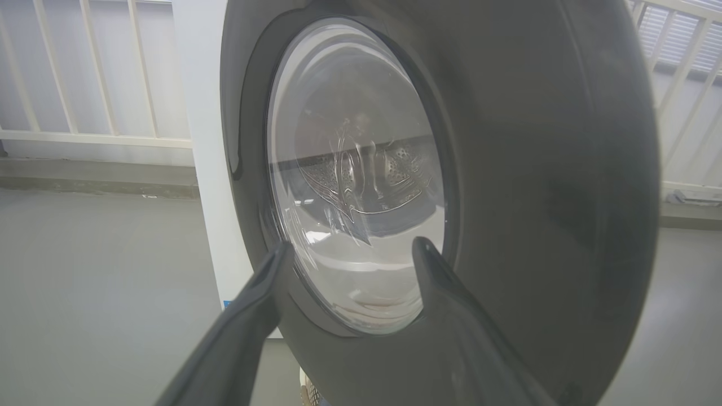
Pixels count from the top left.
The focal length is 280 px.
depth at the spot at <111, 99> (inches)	46.5
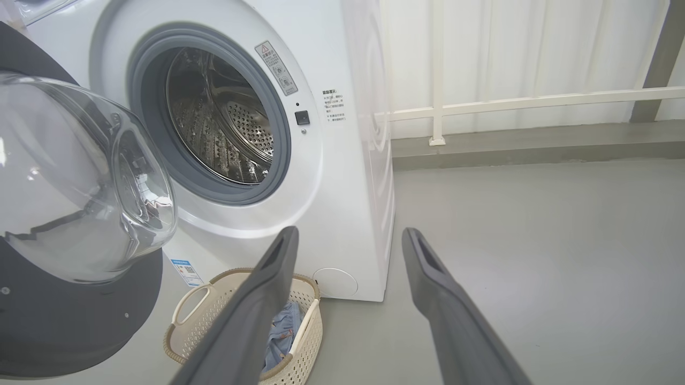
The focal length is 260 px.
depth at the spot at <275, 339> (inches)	20.0
